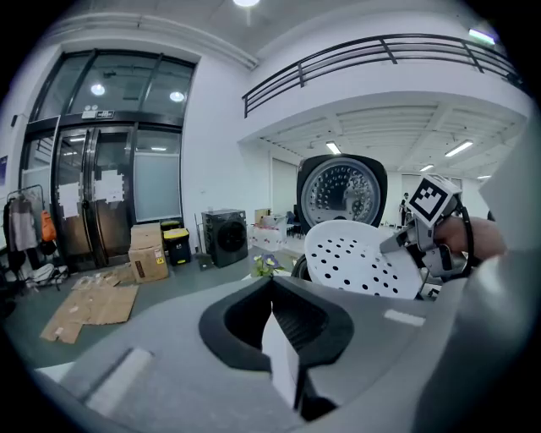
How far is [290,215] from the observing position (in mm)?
4362

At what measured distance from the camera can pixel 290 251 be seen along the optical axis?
271.2 cm

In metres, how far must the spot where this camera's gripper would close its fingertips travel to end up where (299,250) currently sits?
2.999

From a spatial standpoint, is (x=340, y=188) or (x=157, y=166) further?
(x=157, y=166)

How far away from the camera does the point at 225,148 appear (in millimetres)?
2510

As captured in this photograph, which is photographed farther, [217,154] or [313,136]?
[313,136]

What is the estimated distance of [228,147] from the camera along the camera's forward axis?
8.406 feet

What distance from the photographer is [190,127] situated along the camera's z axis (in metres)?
1.919

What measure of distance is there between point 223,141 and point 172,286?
2.792 meters

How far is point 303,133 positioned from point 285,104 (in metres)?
1.149

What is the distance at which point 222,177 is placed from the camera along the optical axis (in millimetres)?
2575

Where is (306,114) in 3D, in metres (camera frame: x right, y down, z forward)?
(0.594, -1.569, 1.641)

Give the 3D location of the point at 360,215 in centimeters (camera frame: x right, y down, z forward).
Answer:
(26.9, 0.1, 32.4)

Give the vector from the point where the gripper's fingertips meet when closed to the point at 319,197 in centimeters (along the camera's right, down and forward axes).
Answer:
(13.5, -10.3, 23.1)

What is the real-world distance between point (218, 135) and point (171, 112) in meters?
1.148

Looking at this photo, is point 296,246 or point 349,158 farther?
point 296,246

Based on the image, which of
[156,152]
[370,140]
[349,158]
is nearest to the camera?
[349,158]

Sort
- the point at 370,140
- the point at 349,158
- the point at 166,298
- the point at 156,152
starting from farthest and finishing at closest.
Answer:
the point at 370,140, the point at 156,152, the point at 166,298, the point at 349,158

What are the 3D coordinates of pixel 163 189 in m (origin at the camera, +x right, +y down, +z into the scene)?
(-2.006, -0.497, 2.011)

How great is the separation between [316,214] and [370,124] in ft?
9.774

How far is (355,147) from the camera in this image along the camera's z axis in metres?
3.051

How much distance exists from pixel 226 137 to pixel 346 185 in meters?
2.930

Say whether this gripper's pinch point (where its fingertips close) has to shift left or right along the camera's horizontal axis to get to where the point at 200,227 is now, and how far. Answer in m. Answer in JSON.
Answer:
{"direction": "left", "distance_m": 1.173}

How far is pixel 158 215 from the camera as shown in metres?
1.993

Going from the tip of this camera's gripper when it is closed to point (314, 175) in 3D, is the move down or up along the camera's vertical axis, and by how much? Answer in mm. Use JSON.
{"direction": "up", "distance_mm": 160}

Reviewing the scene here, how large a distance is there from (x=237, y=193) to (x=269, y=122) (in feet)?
5.373

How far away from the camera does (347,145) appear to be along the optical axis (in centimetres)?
303.8
